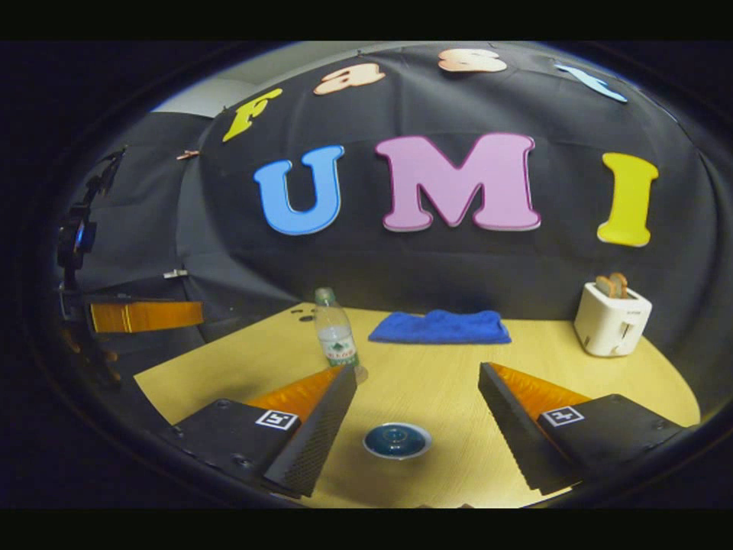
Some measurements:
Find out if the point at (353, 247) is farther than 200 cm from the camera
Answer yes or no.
No.
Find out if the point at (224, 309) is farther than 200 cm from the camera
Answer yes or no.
No.
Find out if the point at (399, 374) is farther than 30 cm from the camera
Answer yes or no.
Yes.
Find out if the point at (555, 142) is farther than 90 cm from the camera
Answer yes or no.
No.
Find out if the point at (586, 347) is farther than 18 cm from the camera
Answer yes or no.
Yes.
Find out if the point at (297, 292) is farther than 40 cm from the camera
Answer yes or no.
Yes.
